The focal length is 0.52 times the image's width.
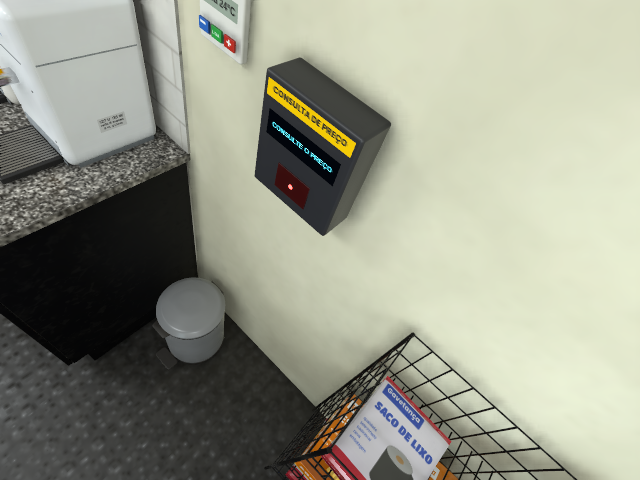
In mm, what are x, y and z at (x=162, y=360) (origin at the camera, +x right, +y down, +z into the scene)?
(-676, 517, 1467)

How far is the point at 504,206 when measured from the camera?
0.479 metres

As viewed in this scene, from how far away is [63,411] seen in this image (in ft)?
4.345

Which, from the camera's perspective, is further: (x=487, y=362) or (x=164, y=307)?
(x=164, y=307)

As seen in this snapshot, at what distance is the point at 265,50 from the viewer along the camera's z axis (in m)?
0.615

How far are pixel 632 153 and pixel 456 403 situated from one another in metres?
0.658

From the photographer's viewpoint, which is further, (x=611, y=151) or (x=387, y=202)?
(x=387, y=202)

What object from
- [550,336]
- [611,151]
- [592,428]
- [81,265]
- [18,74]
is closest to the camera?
[611,151]

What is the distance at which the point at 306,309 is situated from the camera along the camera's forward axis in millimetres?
1073

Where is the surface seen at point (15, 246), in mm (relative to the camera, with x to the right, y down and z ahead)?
(-711, 15, 799)

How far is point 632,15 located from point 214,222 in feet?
3.604

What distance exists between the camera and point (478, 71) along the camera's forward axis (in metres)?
0.412

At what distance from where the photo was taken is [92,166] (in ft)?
2.994

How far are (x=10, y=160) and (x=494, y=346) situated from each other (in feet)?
3.843

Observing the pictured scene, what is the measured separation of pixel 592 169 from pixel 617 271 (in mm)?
141

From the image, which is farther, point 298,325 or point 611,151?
point 298,325

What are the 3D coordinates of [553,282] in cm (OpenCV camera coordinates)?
(33.6, 6.1, 49.1)

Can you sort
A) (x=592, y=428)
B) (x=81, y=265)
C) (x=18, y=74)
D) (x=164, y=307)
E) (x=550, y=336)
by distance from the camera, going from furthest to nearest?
(x=164, y=307) > (x=81, y=265) > (x=18, y=74) > (x=592, y=428) > (x=550, y=336)

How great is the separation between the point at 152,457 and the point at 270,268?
35.99 inches

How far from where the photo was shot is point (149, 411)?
1.390m

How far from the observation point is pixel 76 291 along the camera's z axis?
1058 millimetres

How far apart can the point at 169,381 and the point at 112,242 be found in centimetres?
74.0

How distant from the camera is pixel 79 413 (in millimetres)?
1333
